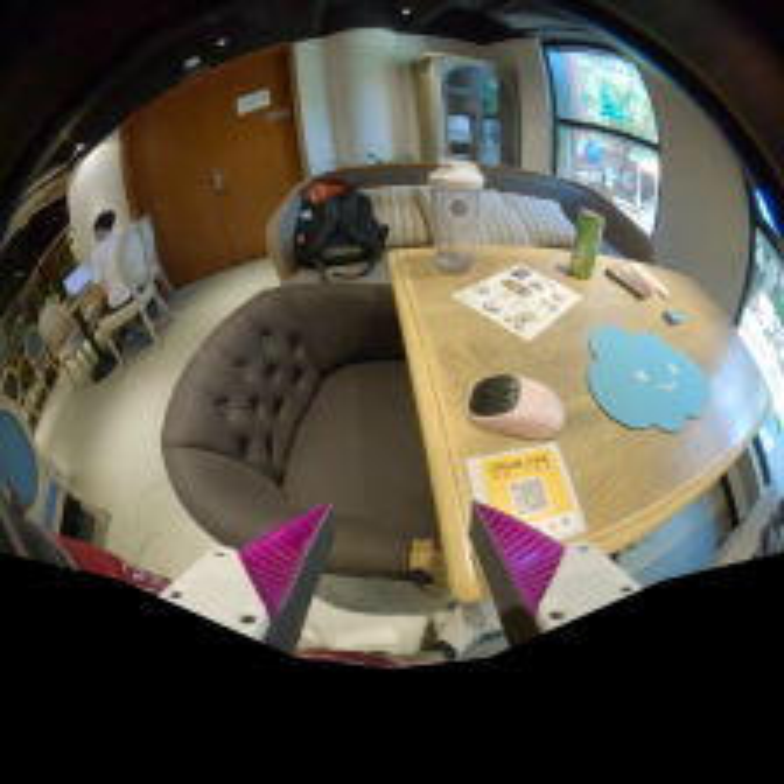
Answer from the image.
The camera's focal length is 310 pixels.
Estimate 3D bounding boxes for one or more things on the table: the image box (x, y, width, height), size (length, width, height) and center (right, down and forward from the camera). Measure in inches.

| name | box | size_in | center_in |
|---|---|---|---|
| pink computer mouse | [469, 374, 95, 67] | [4.0, 2.1, 1.5] | [5.1, 0.7, 11.8] |

